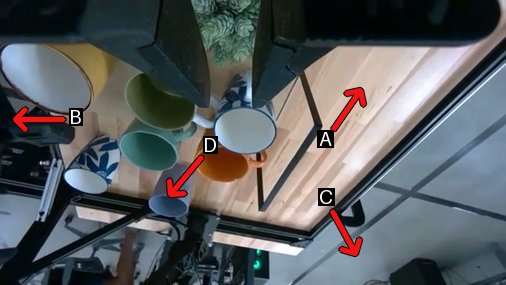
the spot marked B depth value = 24.6 centimetres
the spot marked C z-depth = 299.2 centimetres
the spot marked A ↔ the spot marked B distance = 48.9 centimetres
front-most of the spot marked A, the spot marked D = The spot marked A
